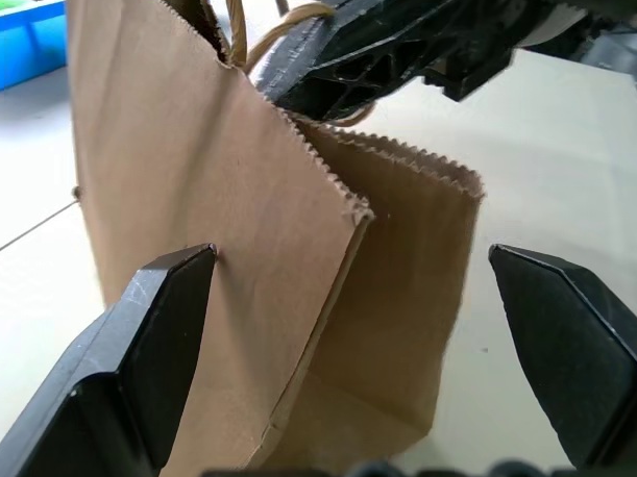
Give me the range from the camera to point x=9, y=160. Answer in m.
0.285 m
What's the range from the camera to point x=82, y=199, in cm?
24.5 cm
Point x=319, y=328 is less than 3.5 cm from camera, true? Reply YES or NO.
NO
